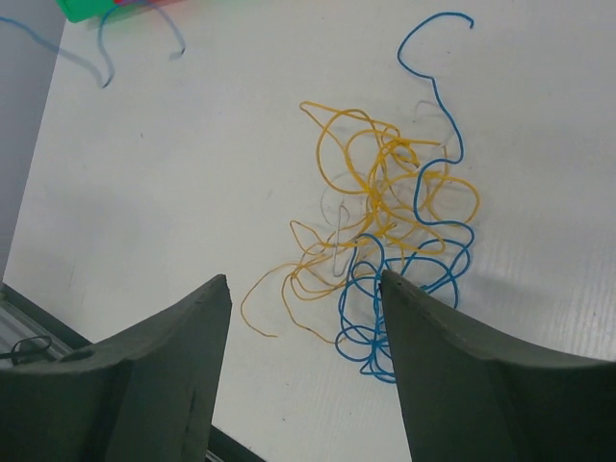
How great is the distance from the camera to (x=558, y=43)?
9.75 inches

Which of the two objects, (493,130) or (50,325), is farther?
(50,325)

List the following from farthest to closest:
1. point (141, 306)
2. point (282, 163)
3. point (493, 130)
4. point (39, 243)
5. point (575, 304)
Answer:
point (39, 243), point (141, 306), point (282, 163), point (493, 130), point (575, 304)

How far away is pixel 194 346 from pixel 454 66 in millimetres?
277

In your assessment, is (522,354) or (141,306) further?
(141,306)

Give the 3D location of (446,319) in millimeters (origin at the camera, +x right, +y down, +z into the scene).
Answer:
(35, 21, 95)

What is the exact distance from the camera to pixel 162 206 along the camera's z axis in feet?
1.427

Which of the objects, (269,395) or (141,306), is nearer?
(269,395)

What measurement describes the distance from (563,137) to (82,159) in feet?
1.919

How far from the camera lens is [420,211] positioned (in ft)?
0.920

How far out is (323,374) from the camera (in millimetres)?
302

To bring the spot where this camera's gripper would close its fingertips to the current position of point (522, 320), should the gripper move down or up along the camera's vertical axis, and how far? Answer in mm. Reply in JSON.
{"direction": "down", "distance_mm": 36}

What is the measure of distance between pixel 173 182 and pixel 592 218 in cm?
38.9

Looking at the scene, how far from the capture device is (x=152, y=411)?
0.247ft

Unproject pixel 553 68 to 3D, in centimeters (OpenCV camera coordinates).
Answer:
(16.3, -11.1, 24.7)

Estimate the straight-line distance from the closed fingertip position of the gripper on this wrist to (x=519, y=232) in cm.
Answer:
17.0

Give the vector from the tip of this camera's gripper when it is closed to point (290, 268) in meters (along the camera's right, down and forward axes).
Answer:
(-0.015, 0.011, 0.184)

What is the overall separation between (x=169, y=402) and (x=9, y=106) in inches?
31.29

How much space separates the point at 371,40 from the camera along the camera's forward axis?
1.053 feet

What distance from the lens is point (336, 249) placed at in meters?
0.312

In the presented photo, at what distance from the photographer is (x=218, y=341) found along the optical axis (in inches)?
5.02

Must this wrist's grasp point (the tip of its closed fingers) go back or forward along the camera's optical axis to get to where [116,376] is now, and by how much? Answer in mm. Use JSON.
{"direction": "back", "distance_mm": 88}

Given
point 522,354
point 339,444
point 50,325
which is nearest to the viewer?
point 522,354

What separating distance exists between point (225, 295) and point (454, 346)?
87mm

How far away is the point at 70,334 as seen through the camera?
0.501 meters

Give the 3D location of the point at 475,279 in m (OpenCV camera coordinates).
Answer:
(0.113, 0.029, 0.254)

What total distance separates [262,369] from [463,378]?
0.287 metres
